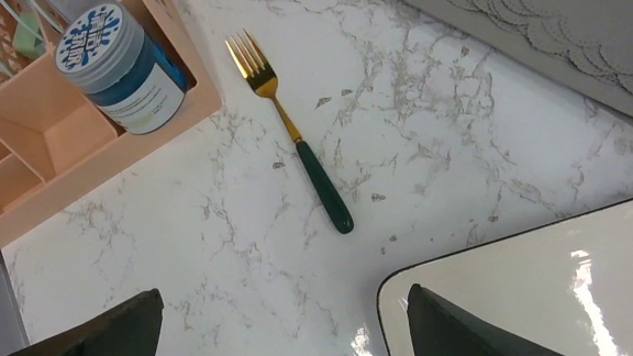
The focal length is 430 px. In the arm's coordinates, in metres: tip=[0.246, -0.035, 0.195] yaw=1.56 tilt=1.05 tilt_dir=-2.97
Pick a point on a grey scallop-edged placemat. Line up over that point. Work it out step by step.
Grey scallop-edged placemat: at (563, 26)
Going straight down, the gripper lands at: (361, 301)
Error right in the picture ≈ 0.147 m
Error up in the picture ≈ 0.188 m
Picture right, in the arm's axes = (cos(yaw), sin(yaw)) = (cos(1.56), sin(1.56)) = (0.011, 1.000)
Picture up, in the arm's axes = (-sin(yaw), cos(yaw)) = (-1.000, 0.011)
Move = error right × picture right + error up × picture up = 0.147 × (0.011, 1.000) + 0.188 × (-1.000, 0.011) = (-0.186, 0.149) m
New position = tip + move = (0.246, -0.035) + (-0.186, 0.149) = (0.060, 0.114) m
Length of the move = √((-0.186)² + 0.149²) = 0.238 m
Already lined up (within 0.02 m)? 0.238 ≥ 0.02, so no
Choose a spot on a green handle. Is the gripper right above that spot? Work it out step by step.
Green handle: at (333, 203)
Going straight down, the gripper lands at: (361, 301)
Error right in the picture ≈ -0.017 m
Error up in the picture ≈ 0.074 m
Picture right, in the arm's axes = (cos(yaw), sin(yaw)) = (cos(1.56), sin(1.56)) = (0.011, 1.000)
Picture up, in the arm's axes = (-sin(yaw), cos(yaw)) = (-1.000, 0.011)
Move = error right × picture right + error up × picture up = -0.017 × (0.011, 1.000) + 0.074 × (-1.000, 0.011) = (-0.074, -0.016) m
New position = tip + move = (0.246, -0.035) + (-0.074, -0.016) = (0.172, -0.051) m
Length of the move = √((-0.074)² + (-0.016)²) = 0.076 m
Lined up (within 0.02 m)? 0.076 ≥ 0.02, so no
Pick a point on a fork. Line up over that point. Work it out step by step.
Fork: at (253, 65)
Going straight down, the gripper lands at: (361, 301)
Error right in the picture ≈ -0.083 m
Error up in the picture ≈ 0.199 m
Picture right, in the arm's axes = (cos(yaw), sin(yaw)) = (cos(1.56), sin(1.56)) = (0.011, 1.000)
Picture up, in the arm's axes = (-sin(yaw), cos(yaw)) = (-1.000, 0.011)
Move = error right × picture right + error up × picture up = -0.083 × (0.011, 1.000) + 0.199 × (-1.000, 0.011) = (-0.200, -0.081) m
New position = tip + move = (0.246, -0.035) + (-0.200, -0.081) = (0.046, -0.116) m
Length of the move = √((-0.200)² + (-0.081)²) = 0.216 m
Already lined up (within 0.02 m)? 0.216 ≥ 0.02, so no
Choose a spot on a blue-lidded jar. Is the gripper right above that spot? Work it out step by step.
Blue-lidded jar: at (107, 54)
Going straight down, the gripper lands at: (361, 301)
Error right in the picture ≈ -0.140 m
Error up in the picture ≈ 0.158 m
Picture right, in the arm's axes = (cos(yaw), sin(yaw)) = (cos(1.56), sin(1.56)) = (0.011, 1.000)
Picture up, in the arm's axes = (-sin(yaw), cos(yaw)) = (-1.000, 0.011)
Move = error right × picture right + error up × picture up = -0.140 × (0.011, 1.000) + 0.158 × (-1.000, 0.011) = (-0.160, -0.138) m
New position = tip + move = (0.246, -0.035) + (-0.160, -0.138) = (0.086, -0.173) m
Length of the move = √((-0.160)² + (-0.138)²) = 0.211 m
Lined up (within 0.02 m)? 0.211 ≥ 0.02, so no
